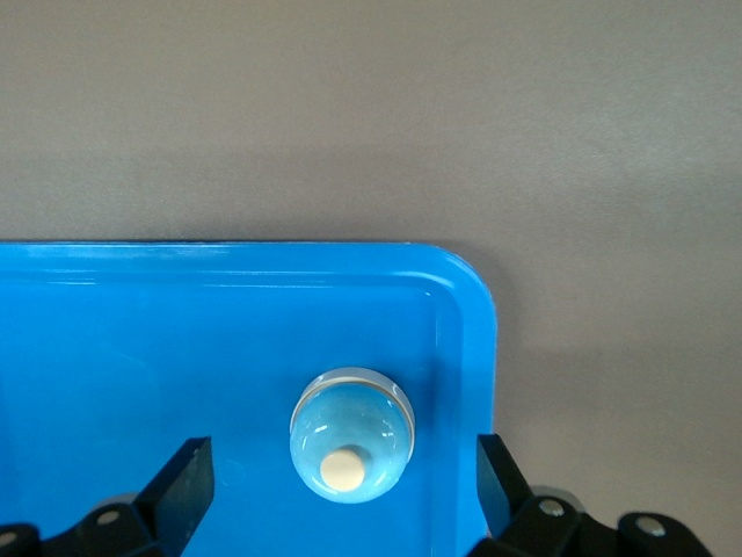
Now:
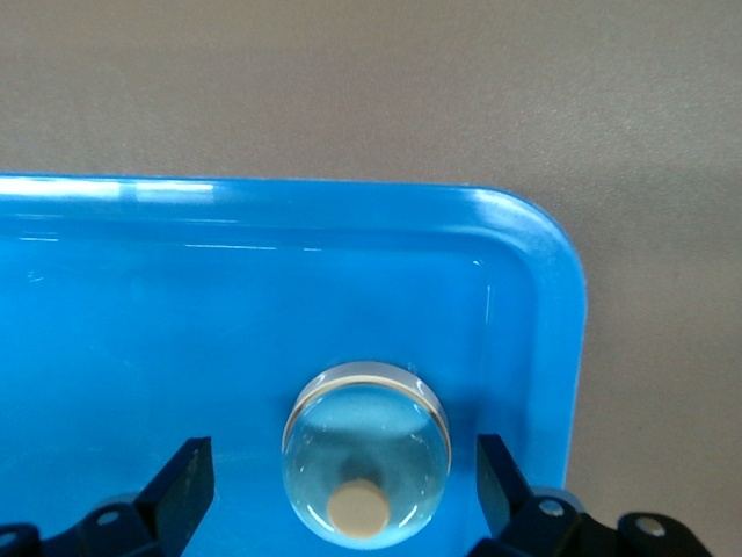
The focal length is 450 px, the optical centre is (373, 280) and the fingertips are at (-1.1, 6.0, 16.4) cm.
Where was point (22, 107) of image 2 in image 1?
[100, 189]
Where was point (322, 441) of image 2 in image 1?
[317, 425]
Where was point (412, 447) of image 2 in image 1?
[382, 427]
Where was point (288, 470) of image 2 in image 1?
[293, 446]
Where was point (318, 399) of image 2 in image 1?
[315, 394]
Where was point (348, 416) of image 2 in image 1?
[336, 406]
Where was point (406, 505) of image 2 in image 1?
[379, 468]
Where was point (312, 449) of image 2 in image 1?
[310, 431]
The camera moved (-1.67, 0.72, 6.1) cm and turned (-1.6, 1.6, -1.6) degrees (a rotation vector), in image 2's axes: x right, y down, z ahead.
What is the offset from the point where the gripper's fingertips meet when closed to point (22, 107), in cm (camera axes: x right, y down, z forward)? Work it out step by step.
Same point in image 1: (100, 189)
Lens distortion: small
Without the rotation = (100, 189) rotated by (1.6, -1.6, 1.6) degrees = (84, 166)
Shift in x = 84 - 22 = 62 px
Pixels from centre = 84 - 373 = -289 px
Depth = (focal length * move right - pixels from centre * move ahead) / shift = (450 * (-1.67) - (-289) * 6.1) / 62 = (-751.5 - (-1762.9)) / 62 = 1011.4 / 62 = 16.3 cm
Right of the camera ~ -12.9 cm
Down from the camera ~ -6.3 cm
Offset = (right, down, depth) - fingertips = (-12.9, -6.3, 16.3) - (-1.1, 6.0, 16.4) = (-11.8, -12.3, -0.1) cm
Would closing now pinch that exact spot? no
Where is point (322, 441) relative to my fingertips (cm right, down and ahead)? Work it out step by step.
Same point in image 1: (317, 425)
Lens distortion: small
Without the rotation = (317, 425) rotated by (1.6, -1.6, 1.6) degrees = (301, 410)
Shift in y = 410 - 441 = -31 px
Pixels from centre = 410 - 280 = 130 px
Depth = (focal length * move down - pixels from centre * move ahead) / shift = (450 * 0.72 - 130 * 6.1) / (-31) = (324 - 793) / (-31) = -469 / (-31) = 15.1 cm
Right of the camera = (x - centre x) * depth / focal length = (322 - 373) * 15.1 / 450 = -1.7 cm
Down from the camera = (y - centre y) * depth / focal length = (441 - 280) * 15.1 / 450 = 5.4 cm
Offset = (right, down, depth) - fingertips = (-1.7, 5.4, 15.1) - (-1.1, 6.0, 16.4) = (-0.6, -0.6, -1.3) cm
Would closing now pinch that exact spot? yes
